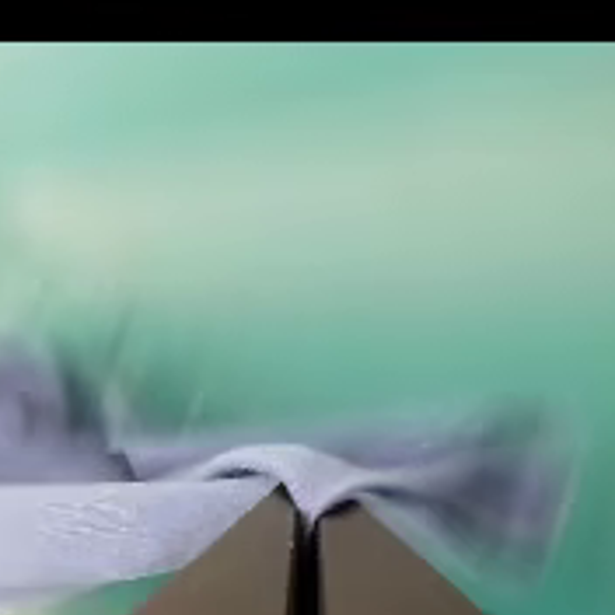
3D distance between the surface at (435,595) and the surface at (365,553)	1.8 cm
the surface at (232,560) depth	12.0 cm
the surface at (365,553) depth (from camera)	12.9 cm
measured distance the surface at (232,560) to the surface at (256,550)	0.6 cm
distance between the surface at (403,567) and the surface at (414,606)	1.2 cm
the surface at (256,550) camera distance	12.5 cm
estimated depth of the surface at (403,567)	12.1 cm
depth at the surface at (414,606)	10.9 cm
